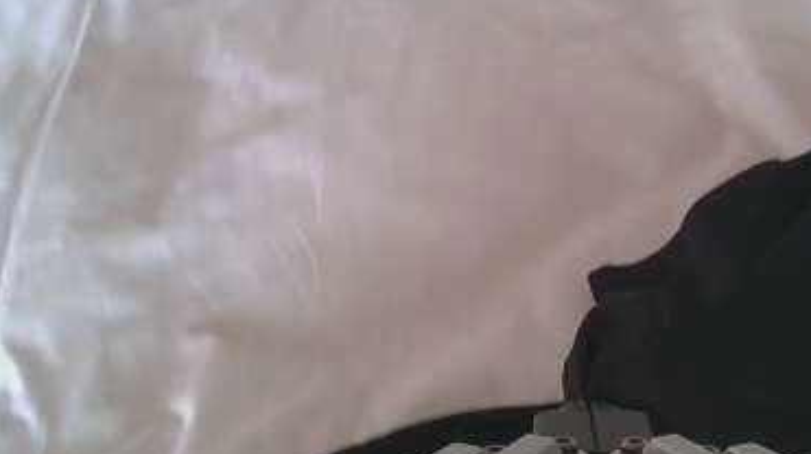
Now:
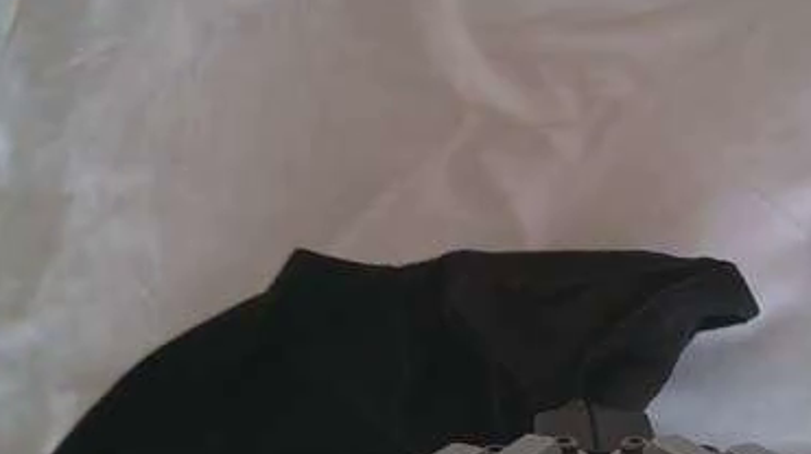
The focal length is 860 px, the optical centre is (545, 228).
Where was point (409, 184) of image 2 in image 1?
[655, 204]
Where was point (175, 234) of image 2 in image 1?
[348, 176]
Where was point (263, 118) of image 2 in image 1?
[465, 62]
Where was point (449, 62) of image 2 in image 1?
[710, 62]
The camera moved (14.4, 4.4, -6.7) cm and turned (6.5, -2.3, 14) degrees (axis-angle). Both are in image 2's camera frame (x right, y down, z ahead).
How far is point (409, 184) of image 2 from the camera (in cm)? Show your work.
Match in image 1: (655, 204)
Lens distortion: small
Without the rotation = (655, 204) rotated by (-6.5, 2.3, -14) degrees = (693, 271)
Parallax in x = 693 - 409 = 284 px
Pixels from centre = 693 - 545 = 148 px
Depth = (focal length * move right - pixels from centre * move ahead) / parallax = (860 * 14.4 - 148 * (-6.7)) / 284 = (12384 - (-991.6)) / 284 = 13375.6 / 284 = 47.1 cm
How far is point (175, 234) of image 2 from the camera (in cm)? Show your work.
Match in image 1: (348, 176)
Lens distortion: small
Without the rotation = (348, 176) rotated by (-6.5, 2.3, -14) degrees = (388, 318)
Parallax in x = 388 - 175 = 213 px
Pixels from centre = 388 - 545 = -157 px
Depth = (focal length * move right - pixels from centre * move ahead) / parallax = (860 * 14.4 - (-157) * (-6.7)) / 213 = (12384 - 1051.9) / 213 = 11332.1 / 213 = 53.2 cm
